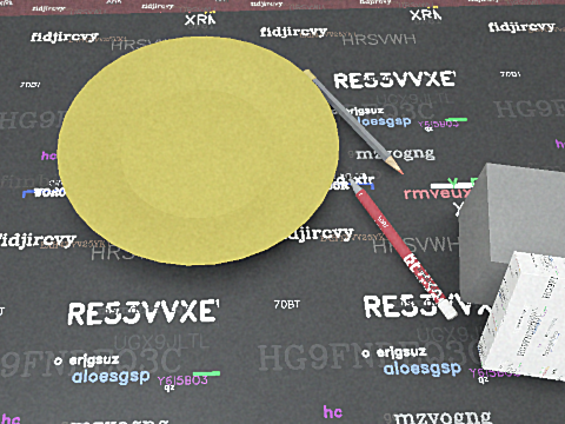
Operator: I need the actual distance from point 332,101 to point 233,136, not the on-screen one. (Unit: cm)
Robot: 9cm
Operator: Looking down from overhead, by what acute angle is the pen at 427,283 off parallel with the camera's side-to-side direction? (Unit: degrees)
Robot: 60 degrees
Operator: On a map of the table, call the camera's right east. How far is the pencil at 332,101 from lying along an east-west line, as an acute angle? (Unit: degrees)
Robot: 54 degrees
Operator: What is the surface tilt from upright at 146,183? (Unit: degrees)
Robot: 90 degrees
